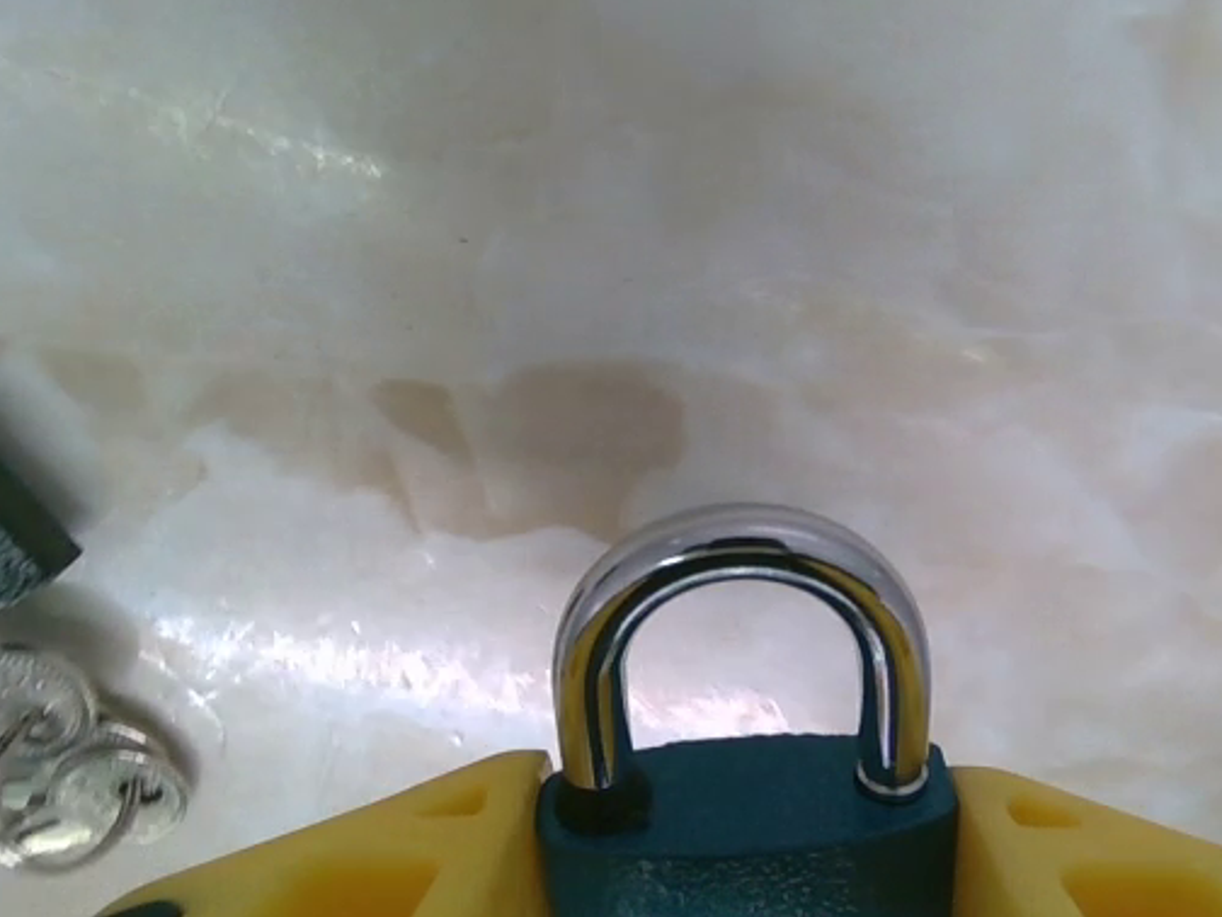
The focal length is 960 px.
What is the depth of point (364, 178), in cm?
11.2
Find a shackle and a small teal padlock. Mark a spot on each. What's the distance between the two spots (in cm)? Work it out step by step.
Shackle: pixel (728, 542), depth ~ 7.9 cm
Small teal padlock: pixel (745, 886), depth ~ 8.2 cm
Gap across the image ~ 3.0 cm
Depth gap = 8.2 - 7.9 = 0.3 cm
Straight-line distance = sqrt(gap across the image**2 + depth gap**2) = sqrt(3.0**2 + 0.3**2) = 3.0 cm
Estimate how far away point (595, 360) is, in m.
0.125
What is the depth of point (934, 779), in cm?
8.8
